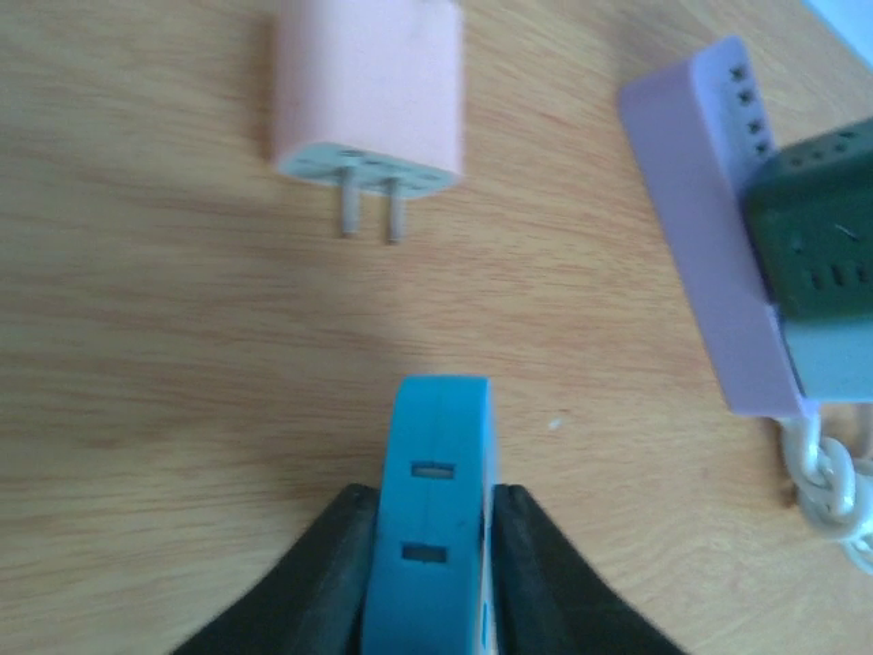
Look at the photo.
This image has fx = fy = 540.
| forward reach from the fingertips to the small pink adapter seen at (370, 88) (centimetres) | 5.3 |
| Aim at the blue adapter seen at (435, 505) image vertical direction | up |
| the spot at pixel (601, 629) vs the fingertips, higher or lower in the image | lower |
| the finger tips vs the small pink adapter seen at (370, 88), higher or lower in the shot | lower |
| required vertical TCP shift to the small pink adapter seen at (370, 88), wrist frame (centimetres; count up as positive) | +6.8 |
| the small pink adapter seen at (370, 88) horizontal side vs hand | left |
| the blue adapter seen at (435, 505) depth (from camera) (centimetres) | 8.3 |
